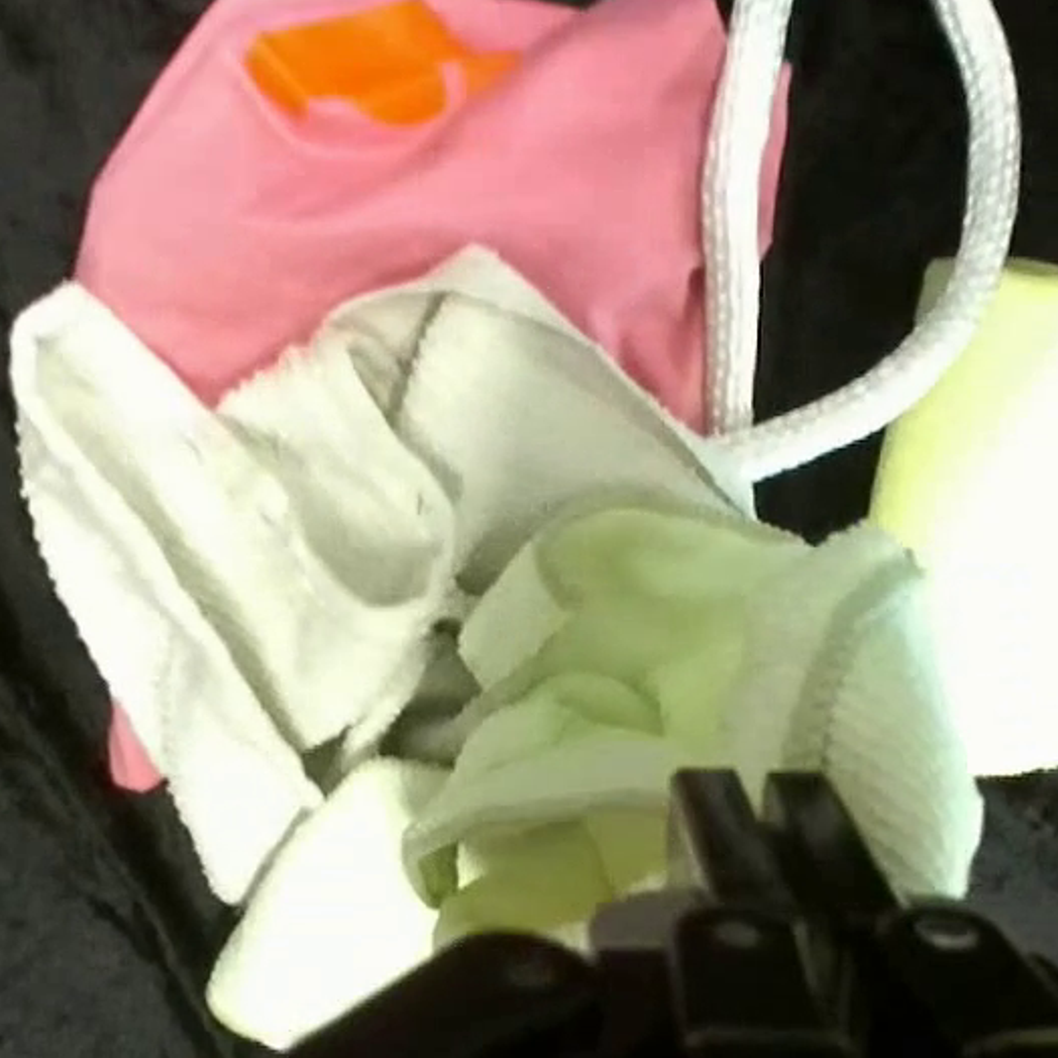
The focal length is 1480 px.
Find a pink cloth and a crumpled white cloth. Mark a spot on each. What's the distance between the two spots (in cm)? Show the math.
Pink cloth: pixel (443, 194), depth ≈ 34.6 cm
Crumpled white cloth: pixel (239, 519), depth ≈ 36.9 cm
Difference in the image plane ≈ 9.0 cm
Depth difference = 36.9 − 34.6 = 2.3 cm
Distance = √(difference in the image plane² + depth difference²) = √(9.0² + 2.3²) = 9.3 cm
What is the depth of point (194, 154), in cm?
35.1
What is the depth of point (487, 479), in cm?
35.4
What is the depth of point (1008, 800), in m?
0.52
